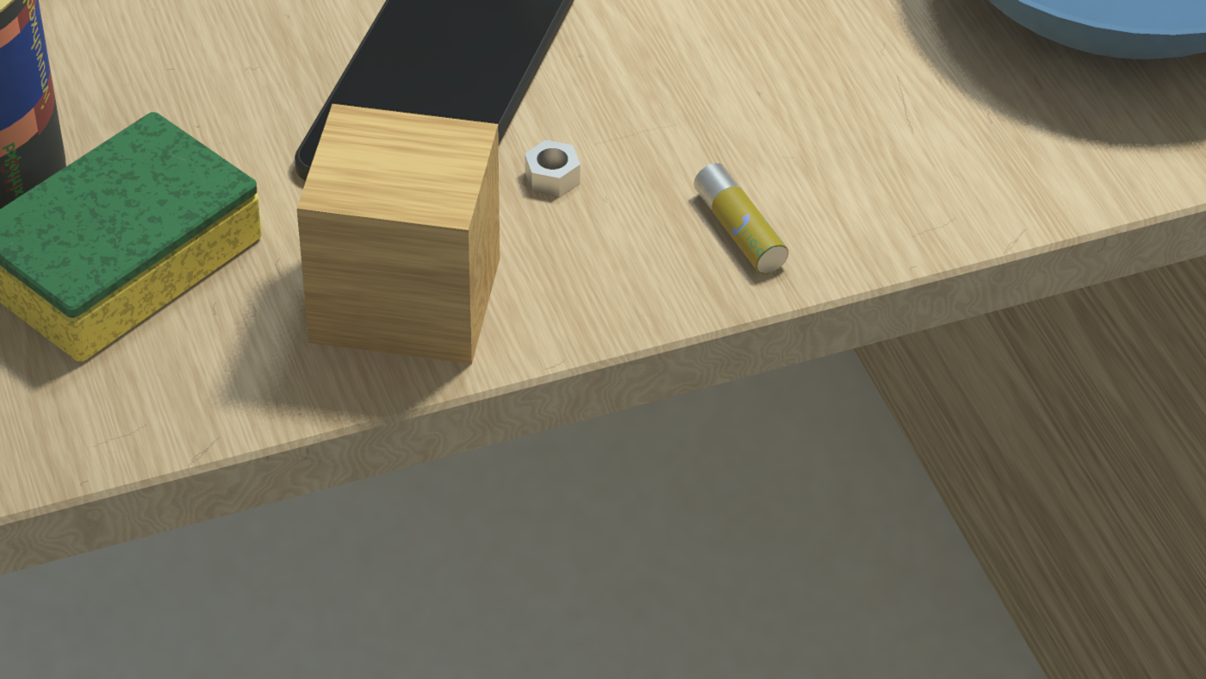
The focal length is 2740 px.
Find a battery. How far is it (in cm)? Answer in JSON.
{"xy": [741, 218], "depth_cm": 103.4}
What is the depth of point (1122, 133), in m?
1.090
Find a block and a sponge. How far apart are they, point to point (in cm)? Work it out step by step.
Block: pixel (400, 233), depth: about 95.5 cm
Sponge: pixel (122, 233), depth: about 99.9 cm
Difference across the image: about 10.5 cm
Depth difference = 99.9 - 95.5 = 4.4 cm
Total distance = sqrt(difference across the image^2 + depth difference^2) = sqrt(10.5^2 + 4.4^2) = 11.4 cm
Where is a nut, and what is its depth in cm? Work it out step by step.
Pixel: (552, 158)
Edge pixels: (525, 168), (580, 168)
Size in the image = 580 - 525 = 55 px
True size: about 2.1 cm
Distance from the camera = focal length * true size / size in the image = 2740 * 2.1 / 55 = 104.6 cm
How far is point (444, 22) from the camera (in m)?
1.116
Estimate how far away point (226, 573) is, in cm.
190.6
